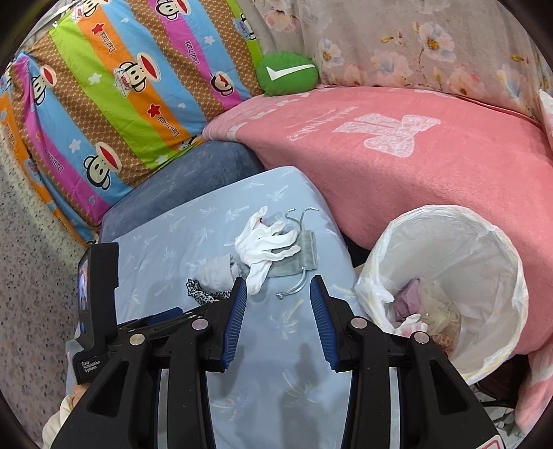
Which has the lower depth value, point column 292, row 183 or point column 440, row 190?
Point column 440, row 190.
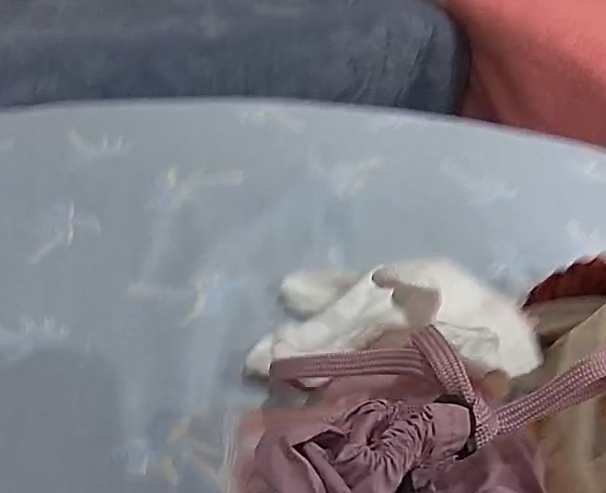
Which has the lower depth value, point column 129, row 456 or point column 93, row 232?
Point column 129, row 456.
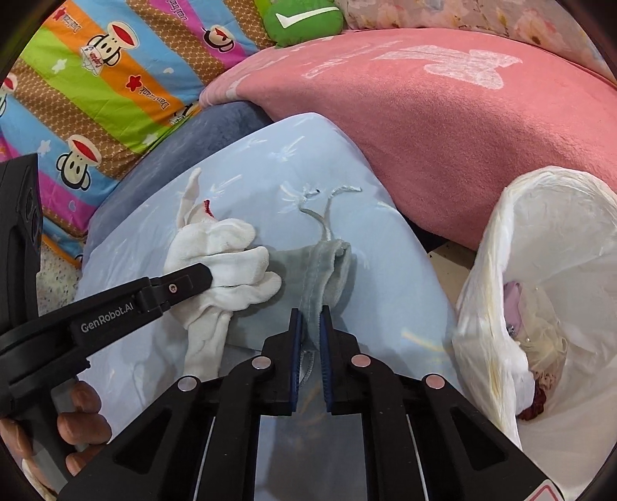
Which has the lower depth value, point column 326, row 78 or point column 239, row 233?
Point column 239, row 233.
